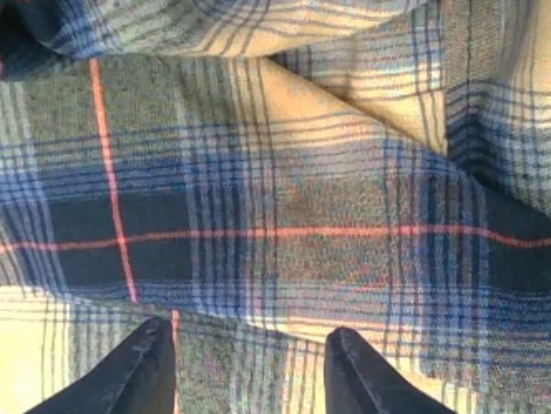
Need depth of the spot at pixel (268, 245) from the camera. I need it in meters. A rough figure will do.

0.21

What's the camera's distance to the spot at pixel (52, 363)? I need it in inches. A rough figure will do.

9

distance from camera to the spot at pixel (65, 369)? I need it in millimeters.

239

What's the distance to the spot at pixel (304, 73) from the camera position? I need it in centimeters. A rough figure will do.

21

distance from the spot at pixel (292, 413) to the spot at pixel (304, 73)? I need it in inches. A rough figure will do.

4

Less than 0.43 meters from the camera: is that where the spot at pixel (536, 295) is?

Yes

